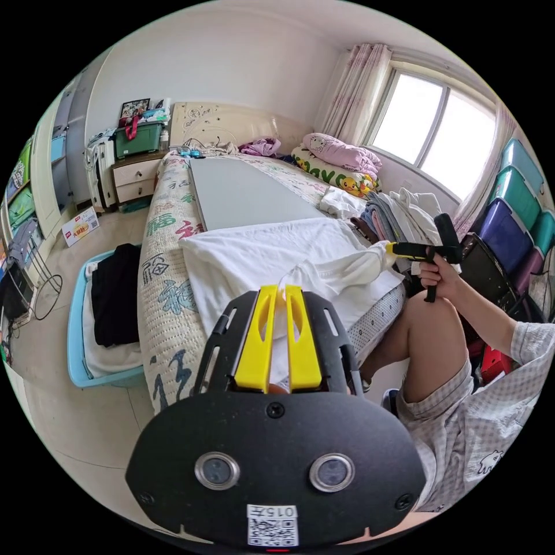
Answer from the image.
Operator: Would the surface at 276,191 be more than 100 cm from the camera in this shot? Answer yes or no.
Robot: no
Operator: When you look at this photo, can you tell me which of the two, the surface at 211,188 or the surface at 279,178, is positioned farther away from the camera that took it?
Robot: Probably the surface at 279,178.
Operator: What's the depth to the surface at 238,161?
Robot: Estimated at 108.2 cm.
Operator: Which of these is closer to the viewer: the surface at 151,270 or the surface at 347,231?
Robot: The closer one is the surface at 151,270.
